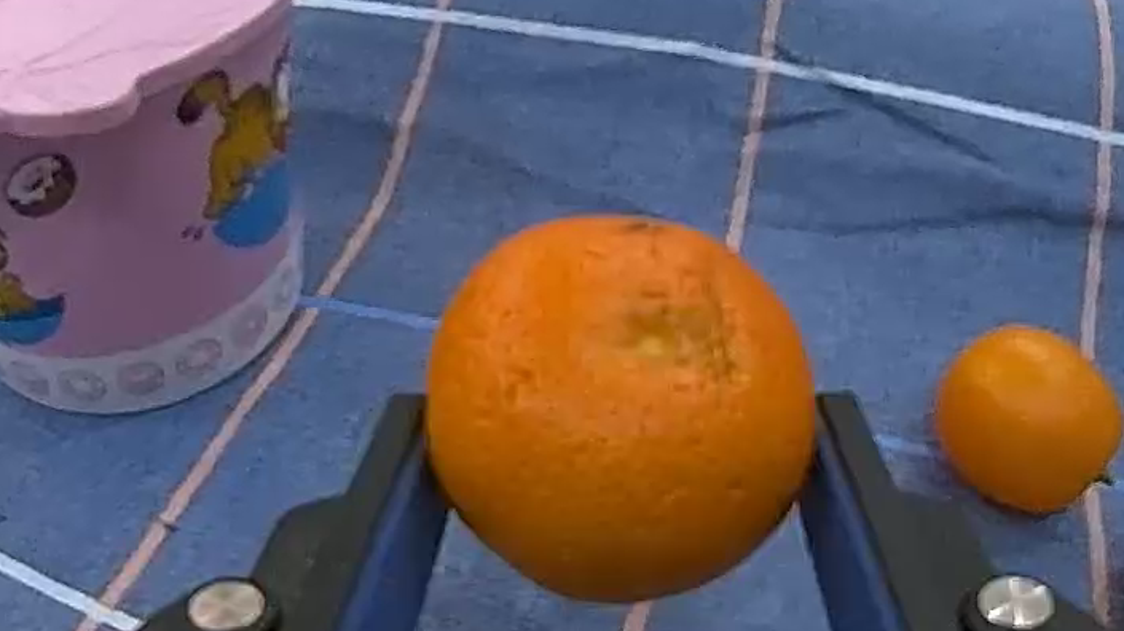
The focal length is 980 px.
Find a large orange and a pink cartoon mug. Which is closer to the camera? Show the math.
Large orange: at (617, 381), depth ≈ 9.7 cm
Pink cartoon mug: at (69, 80), depth ≈ 13.9 cm
Compare the depths: 9.7 < 13.9
Closer: large orange
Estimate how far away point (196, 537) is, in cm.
16.0
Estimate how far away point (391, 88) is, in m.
0.259
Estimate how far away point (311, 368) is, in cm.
19.9
